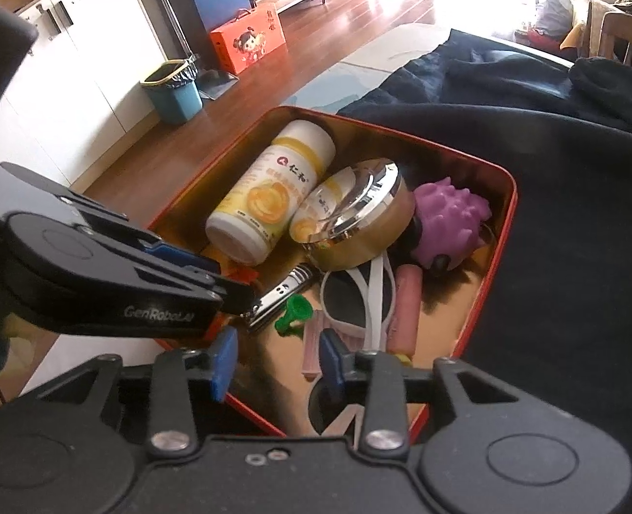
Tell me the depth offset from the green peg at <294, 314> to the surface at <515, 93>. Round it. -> 4 inches.
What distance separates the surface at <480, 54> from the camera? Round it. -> 14 inches.
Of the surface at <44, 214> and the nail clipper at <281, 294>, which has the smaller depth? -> The surface at <44, 214>.
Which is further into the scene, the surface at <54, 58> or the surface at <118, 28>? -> The surface at <118, 28>.
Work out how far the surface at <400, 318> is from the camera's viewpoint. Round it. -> 7 inches.
